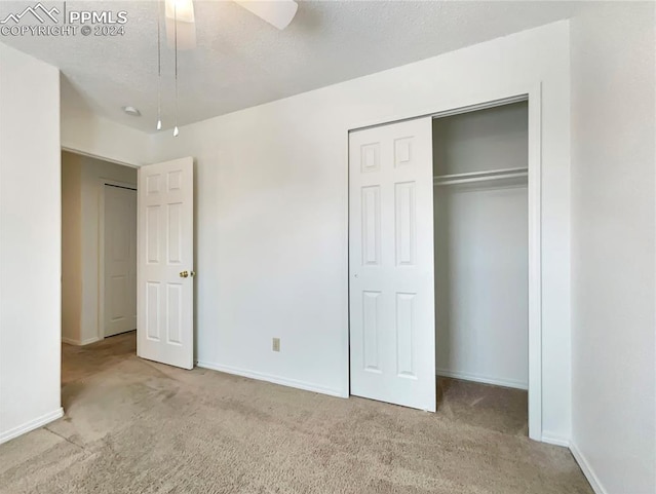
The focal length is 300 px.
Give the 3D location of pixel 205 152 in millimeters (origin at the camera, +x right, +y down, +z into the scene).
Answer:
(-1234, -952, 3060)

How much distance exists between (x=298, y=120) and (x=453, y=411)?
2573 millimetres

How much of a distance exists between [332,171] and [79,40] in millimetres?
1806

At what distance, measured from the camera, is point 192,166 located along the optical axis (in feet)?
9.84

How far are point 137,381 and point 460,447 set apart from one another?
8.61ft

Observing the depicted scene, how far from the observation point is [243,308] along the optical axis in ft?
9.28

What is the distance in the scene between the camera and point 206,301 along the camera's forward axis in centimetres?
303

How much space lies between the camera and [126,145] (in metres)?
3.20

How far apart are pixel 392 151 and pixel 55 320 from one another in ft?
8.86

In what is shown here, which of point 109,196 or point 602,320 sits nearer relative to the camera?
point 602,320

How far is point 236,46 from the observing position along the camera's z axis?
195 centimetres

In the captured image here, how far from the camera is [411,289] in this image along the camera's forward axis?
2216 mm

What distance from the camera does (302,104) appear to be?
259cm

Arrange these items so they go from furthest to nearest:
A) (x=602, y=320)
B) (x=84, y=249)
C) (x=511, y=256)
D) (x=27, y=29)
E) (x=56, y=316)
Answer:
(x=84, y=249), (x=511, y=256), (x=56, y=316), (x=27, y=29), (x=602, y=320)

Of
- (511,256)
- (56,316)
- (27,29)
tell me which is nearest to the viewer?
(27,29)

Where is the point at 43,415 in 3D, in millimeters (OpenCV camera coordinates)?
(-1905, 1128, 2025)

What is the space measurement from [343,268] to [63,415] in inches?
88.1

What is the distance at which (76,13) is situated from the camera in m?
1.70

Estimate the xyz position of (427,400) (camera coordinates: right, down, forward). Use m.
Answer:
(0.71, 1.09, 2.17)

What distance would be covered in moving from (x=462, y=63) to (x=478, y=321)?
6.86 ft

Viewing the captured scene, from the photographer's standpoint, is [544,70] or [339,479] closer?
[339,479]

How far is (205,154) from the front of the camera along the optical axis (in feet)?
10.0
